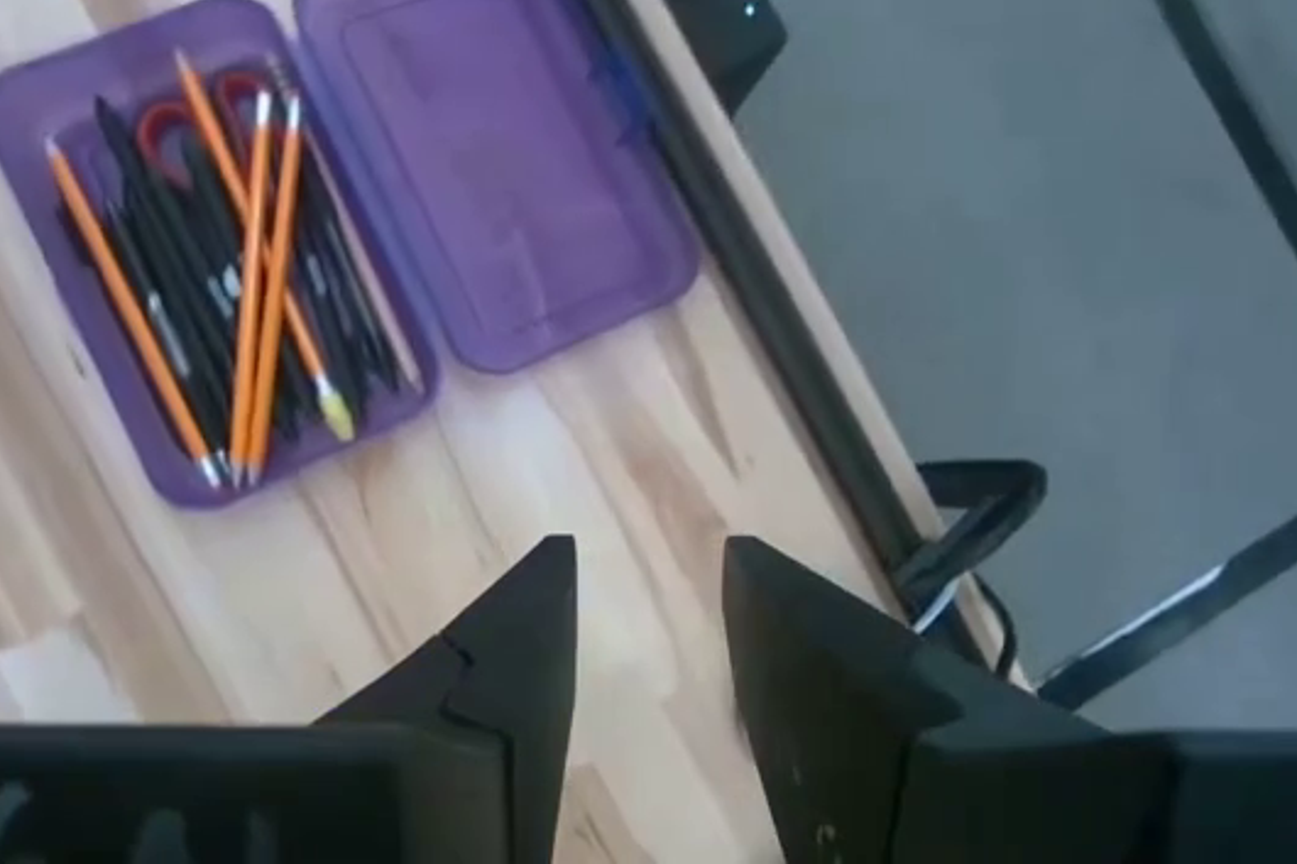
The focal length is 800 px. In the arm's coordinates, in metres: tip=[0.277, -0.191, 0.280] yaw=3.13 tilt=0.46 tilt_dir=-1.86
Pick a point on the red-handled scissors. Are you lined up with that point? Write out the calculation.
Red-handled scissors: at (182, 126)
Where the gripper would land: (519, 514)
Offset right in the picture ≈ -0.167 m
Offset up in the picture ≈ 0.187 m
Picture right, in the arm's axes = (cos(yaw), sin(yaw)) = (cos(3.13), sin(3.13)) = (-1.000, 0.012)
Picture up, in the arm's axes = (-sin(yaw), cos(yaw)) = (-0.012, -1.000)
Move = offset right × picture right + offset up × picture up = -0.167 × (-1.000, 0.012) + 0.187 × (-0.012, -1.000) = (0.165, -0.189) m
Target = tip + move = (0.277, -0.191) + (0.165, -0.189) = (0.442, -0.380) m
Length of the move = √(0.165² + (-0.189)²) = 0.251 m
Lined up (within 0.02 m)? 0.251 ≥ 0.02, so no
